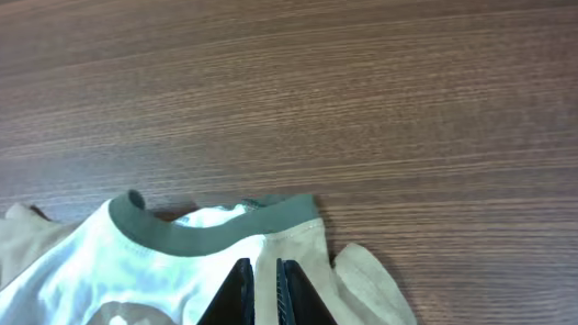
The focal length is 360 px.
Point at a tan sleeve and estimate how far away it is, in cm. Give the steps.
Pixel: (367, 288)
Edges: (359, 316), (395, 284)
Span in the image = sqrt((395 - 359)^2 + (316 - 284)^2) = 48 px
Physical span ≈ 2.4 cm
Depth = focal length * physical span / span in the image = 360 * 2.4 / 48 = 18.0 cm
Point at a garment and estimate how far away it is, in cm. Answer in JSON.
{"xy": [112, 278], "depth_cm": 20.0}
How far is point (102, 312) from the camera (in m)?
0.199
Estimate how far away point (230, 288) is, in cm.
7.4
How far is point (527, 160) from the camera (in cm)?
19.2
